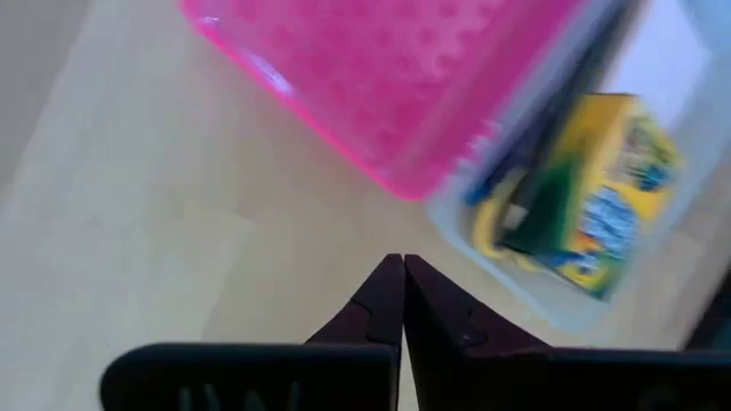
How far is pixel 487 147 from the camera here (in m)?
0.210

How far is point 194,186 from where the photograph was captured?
0.554 feet

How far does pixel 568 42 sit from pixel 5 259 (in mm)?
297

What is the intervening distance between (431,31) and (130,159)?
0.497 ft

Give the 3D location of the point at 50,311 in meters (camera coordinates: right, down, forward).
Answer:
(-0.140, 0.045, 0.162)

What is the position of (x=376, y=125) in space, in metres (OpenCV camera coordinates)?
(0.004, -0.043, 0.186)

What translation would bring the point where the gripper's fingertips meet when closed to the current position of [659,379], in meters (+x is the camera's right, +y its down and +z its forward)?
(0.018, -0.003, -0.075)

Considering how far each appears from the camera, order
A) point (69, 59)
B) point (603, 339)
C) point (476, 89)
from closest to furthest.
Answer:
1. point (69, 59)
2. point (476, 89)
3. point (603, 339)

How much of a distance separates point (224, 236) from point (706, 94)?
1.099 ft

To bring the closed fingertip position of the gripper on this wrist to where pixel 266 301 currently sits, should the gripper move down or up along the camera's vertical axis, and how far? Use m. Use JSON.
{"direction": "down", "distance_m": 0.029}

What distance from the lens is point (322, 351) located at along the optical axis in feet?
0.116

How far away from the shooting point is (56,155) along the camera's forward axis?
14.9cm

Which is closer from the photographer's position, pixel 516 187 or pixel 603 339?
pixel 516 187

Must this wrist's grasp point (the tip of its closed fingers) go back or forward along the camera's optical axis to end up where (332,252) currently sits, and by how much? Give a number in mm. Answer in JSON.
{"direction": "forward", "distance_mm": 88}

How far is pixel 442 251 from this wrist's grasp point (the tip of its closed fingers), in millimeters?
115

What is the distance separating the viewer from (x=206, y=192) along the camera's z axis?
171mm

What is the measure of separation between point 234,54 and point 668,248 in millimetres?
334

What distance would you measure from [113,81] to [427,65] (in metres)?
0.141

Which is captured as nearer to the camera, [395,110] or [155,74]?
[155,74]

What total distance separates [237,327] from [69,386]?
3.06 inches

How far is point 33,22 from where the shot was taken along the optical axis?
138 mm

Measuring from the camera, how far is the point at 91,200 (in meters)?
0.157

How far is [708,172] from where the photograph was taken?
0.922 ft

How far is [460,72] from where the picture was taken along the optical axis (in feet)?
0.634

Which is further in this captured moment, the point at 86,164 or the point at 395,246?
the point at 395,246

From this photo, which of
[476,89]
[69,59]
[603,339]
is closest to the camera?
[69,59]

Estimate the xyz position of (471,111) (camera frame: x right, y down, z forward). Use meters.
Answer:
(0.056, -0.054, 0.201)
